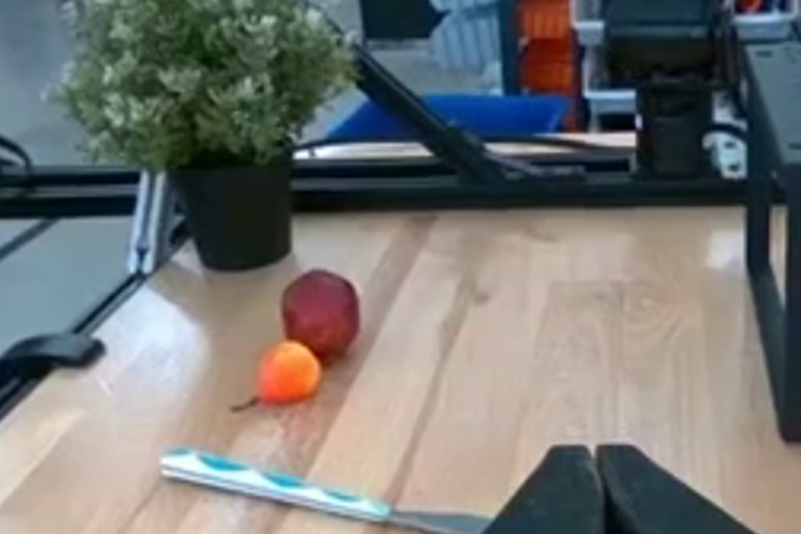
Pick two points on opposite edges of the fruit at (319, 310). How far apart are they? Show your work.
True span ≈ 4.8 cm
Endpoints: (319, 271), (319, 357)
Span in pixels = 357 - 271 = 86 px
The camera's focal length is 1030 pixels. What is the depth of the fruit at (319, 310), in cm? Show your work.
Distance = focal length × true span / span in pixels = 1030 × 4.8 / 86 = 57.5 cm
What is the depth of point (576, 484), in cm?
9.4
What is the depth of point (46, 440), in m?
0.52
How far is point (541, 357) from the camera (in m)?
0.56
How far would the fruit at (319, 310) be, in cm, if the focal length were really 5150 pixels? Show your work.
Distance = focal length × true span / span in pixels = 5150 × 4.8 / 86 = 287.4 cm
